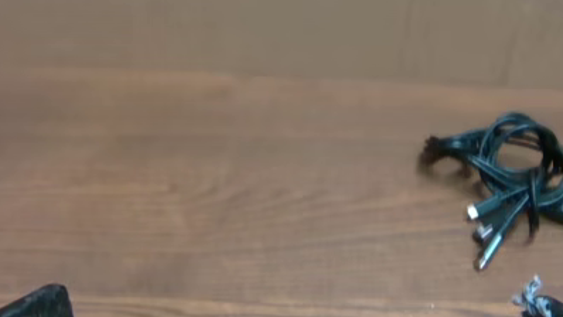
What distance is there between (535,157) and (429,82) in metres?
0.193

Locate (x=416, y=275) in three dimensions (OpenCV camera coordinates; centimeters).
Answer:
(9.6, 8.3, 32.3)

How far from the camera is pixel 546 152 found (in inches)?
15.61

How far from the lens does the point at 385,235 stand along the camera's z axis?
1.174ft

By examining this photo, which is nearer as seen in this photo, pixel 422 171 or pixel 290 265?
pixel 290 265

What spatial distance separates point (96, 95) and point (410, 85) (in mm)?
391

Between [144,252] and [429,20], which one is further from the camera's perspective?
[429,20]

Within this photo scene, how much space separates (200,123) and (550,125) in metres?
0.402

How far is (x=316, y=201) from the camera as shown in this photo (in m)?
0.390

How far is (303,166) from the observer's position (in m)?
0.435

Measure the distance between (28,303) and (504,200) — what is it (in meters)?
0.365

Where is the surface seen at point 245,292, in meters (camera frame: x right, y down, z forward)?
(-0.024, 0.089, 0.309)

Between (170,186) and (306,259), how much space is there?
0.467 ft

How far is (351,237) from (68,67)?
1.493 feet

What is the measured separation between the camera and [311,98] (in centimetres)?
55.6

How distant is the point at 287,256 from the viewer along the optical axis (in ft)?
1.105

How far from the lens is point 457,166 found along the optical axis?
44.1 cm

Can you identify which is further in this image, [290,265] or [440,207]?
[440,207]

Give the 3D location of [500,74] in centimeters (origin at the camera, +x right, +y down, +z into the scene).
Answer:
(29.9, -11.5, 61.0)

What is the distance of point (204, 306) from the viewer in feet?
0.980

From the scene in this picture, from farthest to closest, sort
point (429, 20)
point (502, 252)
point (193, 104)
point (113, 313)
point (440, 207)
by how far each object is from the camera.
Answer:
1. point (429, 20)
2. point (193, 104)
3. point (440, 207)
4. point (502, 252)
5. point (113, 313)

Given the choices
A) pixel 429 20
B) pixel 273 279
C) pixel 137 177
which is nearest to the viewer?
pixel 273 279

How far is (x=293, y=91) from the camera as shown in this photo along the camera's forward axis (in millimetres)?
570
